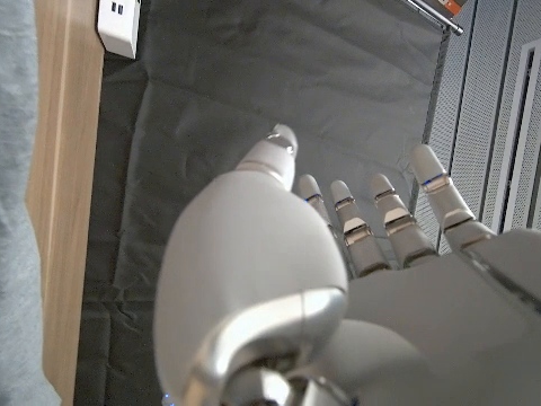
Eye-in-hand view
**Question:** Do you think the surface at (28, 86) or the surface at (100, 317) is closer to the camera?
**Answer:** The surface at (28, 86).

**Question:** Give the depth of the surface at (282, 54) relative to the camera.
**Answer:** 58.1 centimetres.

**Question:** Is the surface at (383, 132) nearer the camera than the surface at (134, 391) is? (Y/N)
**Answer:** N.

**Question:** Distance of the surface at (56, 60) from the lens?
**Answer:** 34.9 centimetres.

